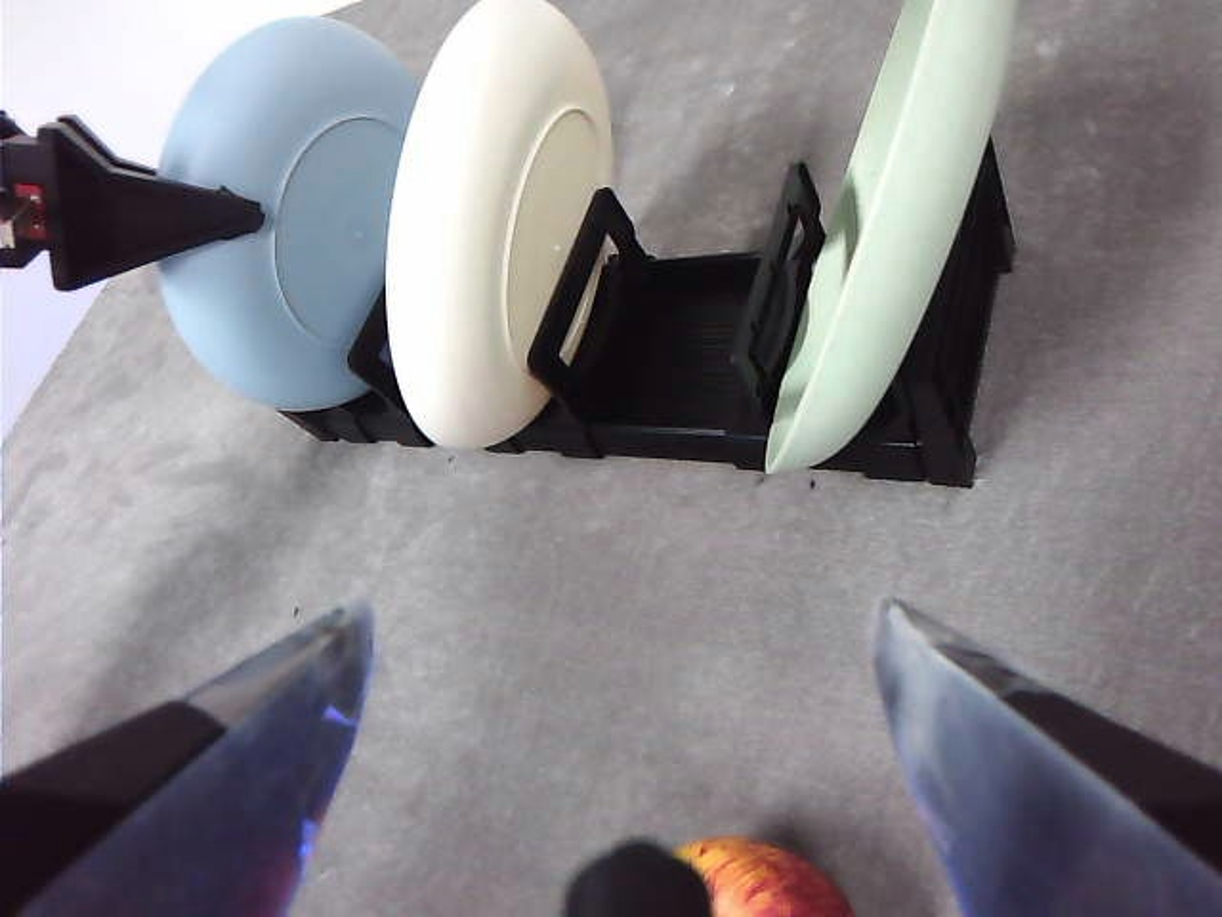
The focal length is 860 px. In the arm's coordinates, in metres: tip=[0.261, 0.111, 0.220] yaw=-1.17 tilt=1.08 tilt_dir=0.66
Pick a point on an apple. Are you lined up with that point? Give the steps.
Apple: pixel (764, 881)
Where the gripper would land, going straight down: (893, 887)
Offset right in the picture ~ -0.026 m
Offset up in the picture ~ -0.007 m
Picture right, in the arm's axes = (cos(yaw), sin(yaw)) = (cos(-1.17), sin(-1.17)) = (0.390, -0.921)
Picture up, in the arm's axes = (-sin(yaw), cos(yaw)) = (0.921, 0.390)
Move = offset right * picture right + offset up * picture up = -0.026 * (0.390, -0.921) + (-0.007) * (0.921, 0.390) = (-0.017, 0.021) m
Target = tip + move = (0.261, 0.111) + (-0.017, 0.021) = (0.244, 0.132) m
Distance to move = sqrt((-0.017)**2 + 0.021**2) = 0.027 m
Lined up (within 0.02 m)? 0.027 >= 0.02, so no
